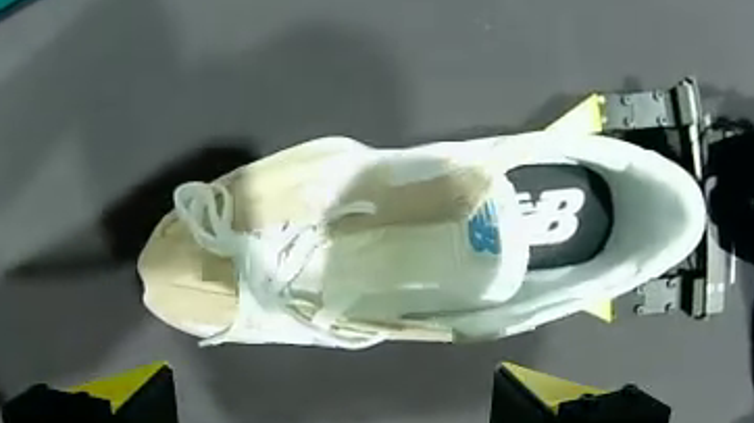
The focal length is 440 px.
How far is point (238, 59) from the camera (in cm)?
26.8
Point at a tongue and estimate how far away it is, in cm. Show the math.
Location: (463, 261)
Edge pixels: (299, 291), (523, 234)
Apparent size = sqrt((523 - 299)**2 + (291 - 234)**2) = 231 px
Physical size ~ 10.0 cm
Depth = focal length * physical size / apparent size = 440 * 10.0 / 231 = 19.0 cm
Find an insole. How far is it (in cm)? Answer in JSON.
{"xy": [565, 198], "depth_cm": 21.9}
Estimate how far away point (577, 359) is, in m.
0.263
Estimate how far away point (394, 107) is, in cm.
26.3
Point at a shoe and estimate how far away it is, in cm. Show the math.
Location: (348, 244)
Edge pixels: (418, 146), (424, 339)
Apparent size = sqrt((424 - 418)**2 + (339 - 146)**2) = 193 px
Physical size ~ 8.3 cm
Depth = focal length * physical size / apparent size = 440 * 8.3 / 193 = 18.9 cm
